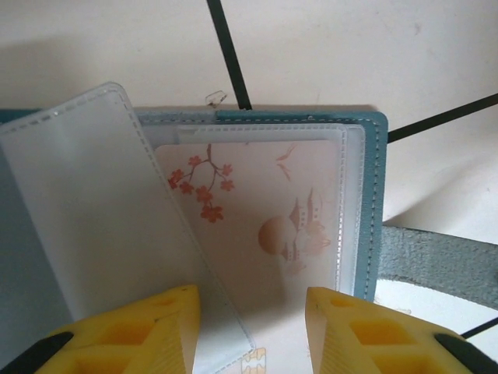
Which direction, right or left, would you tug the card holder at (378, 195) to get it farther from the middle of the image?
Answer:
right
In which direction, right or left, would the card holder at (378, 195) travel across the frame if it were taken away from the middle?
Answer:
right
